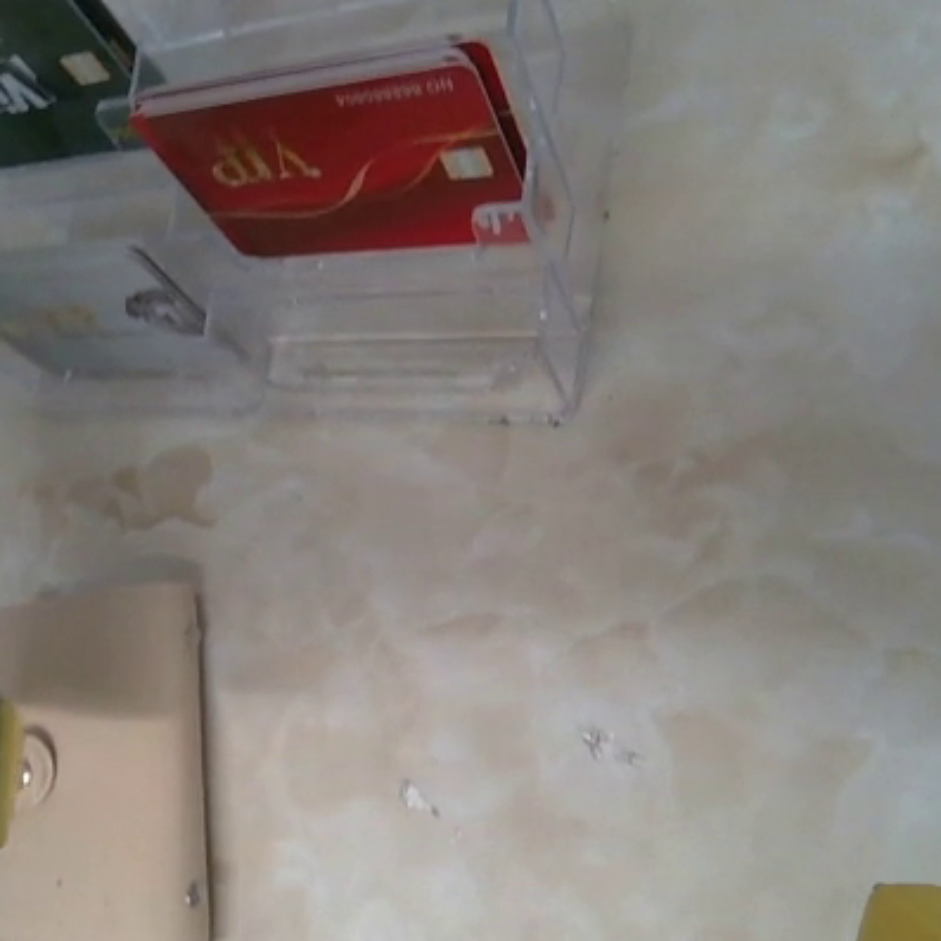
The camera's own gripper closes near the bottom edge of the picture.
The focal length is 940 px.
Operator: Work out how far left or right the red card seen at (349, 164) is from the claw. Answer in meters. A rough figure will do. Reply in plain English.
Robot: 0.01 m to the left, roughly.
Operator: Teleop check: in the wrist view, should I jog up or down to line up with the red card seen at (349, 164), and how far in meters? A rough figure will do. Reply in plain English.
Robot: Just 0.07 m up.
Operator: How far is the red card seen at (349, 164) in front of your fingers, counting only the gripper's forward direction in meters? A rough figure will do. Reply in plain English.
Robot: Approximately 0.17 m.
